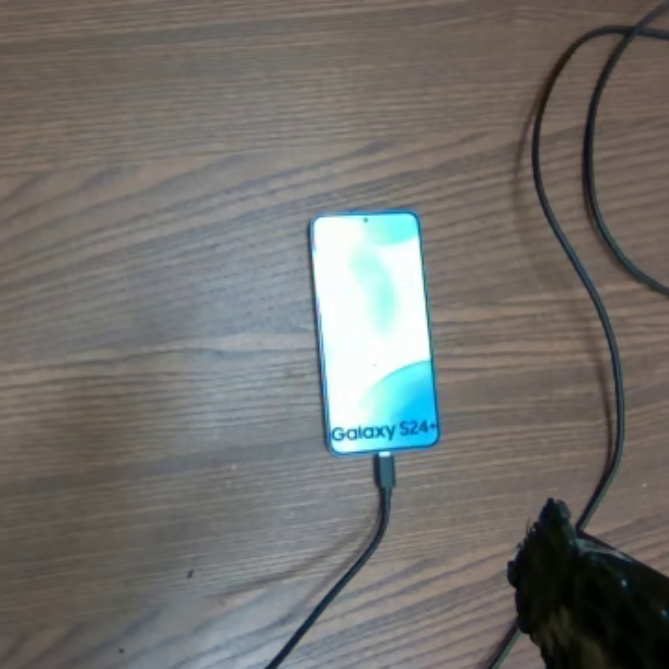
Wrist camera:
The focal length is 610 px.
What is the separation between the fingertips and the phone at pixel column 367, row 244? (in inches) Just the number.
13.0

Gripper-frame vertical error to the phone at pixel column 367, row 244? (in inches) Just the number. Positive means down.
2.0

